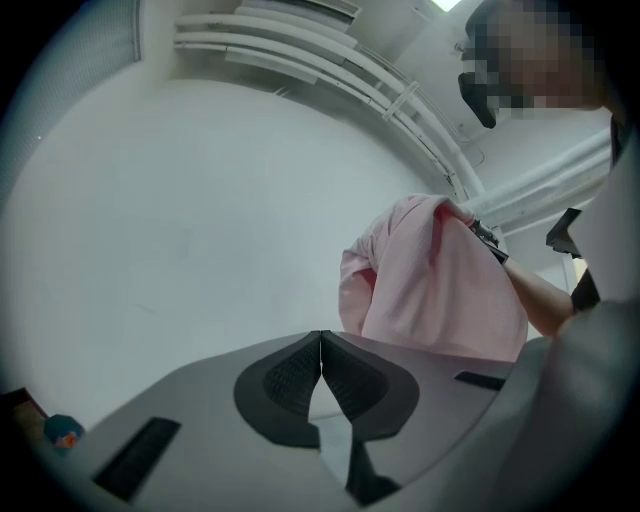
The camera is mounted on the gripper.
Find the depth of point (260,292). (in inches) 19.6 inches
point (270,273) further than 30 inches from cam no
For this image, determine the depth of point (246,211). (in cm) 54.5 centimetres
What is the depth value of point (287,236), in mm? 591 millimetres
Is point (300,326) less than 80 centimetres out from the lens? yes
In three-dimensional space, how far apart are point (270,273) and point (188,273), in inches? 11.3 inches
